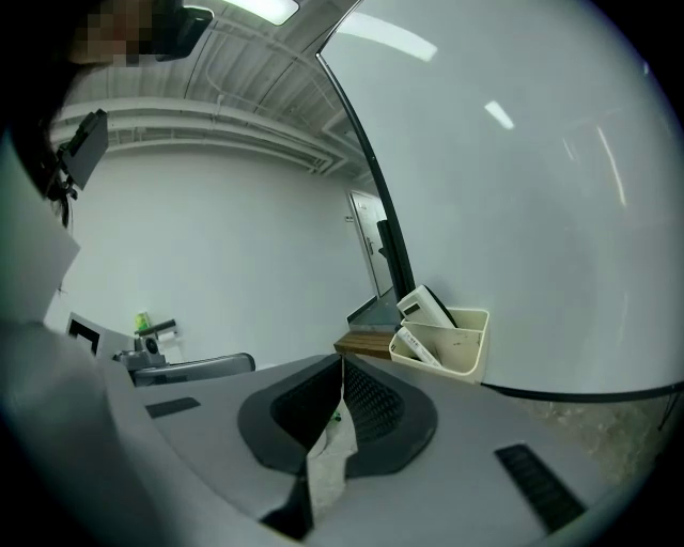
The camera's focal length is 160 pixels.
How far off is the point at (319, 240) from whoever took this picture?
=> 202.8 cm.
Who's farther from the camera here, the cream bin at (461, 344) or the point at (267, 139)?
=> The point at (267, 139).
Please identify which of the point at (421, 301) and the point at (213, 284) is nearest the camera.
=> The point at (421, 301).
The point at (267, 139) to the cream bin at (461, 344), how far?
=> 209.7 cm.
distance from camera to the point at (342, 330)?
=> 198.7 cm.
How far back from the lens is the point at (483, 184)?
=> 14.8 cm.
